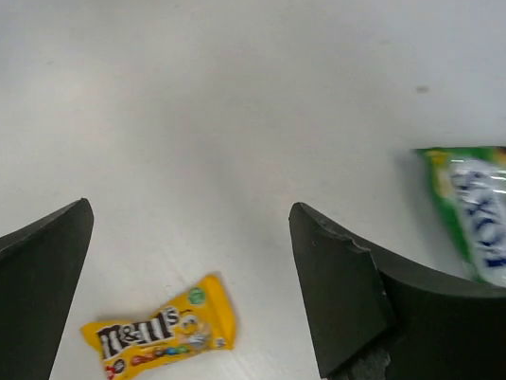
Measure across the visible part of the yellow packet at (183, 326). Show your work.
Physical size: about 12.1 cm
Edge pixels: (101, 360), (231, 307)
Apparent size = sqrt((231 - 101)^2 + (360 - 307)^2) = 140 px
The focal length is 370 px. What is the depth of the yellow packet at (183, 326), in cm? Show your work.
Depth = focal length * physical size / apparent size = 370 * 12.1 / 140 = 32.0 cm
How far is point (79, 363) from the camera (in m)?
0.351
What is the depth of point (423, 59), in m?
0.339
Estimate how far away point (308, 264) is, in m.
0.125
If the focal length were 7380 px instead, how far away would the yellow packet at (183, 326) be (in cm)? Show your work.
Depth = focal length * physical size / apparent size = 7380 * 12.1 / 140 = 637.8 cm
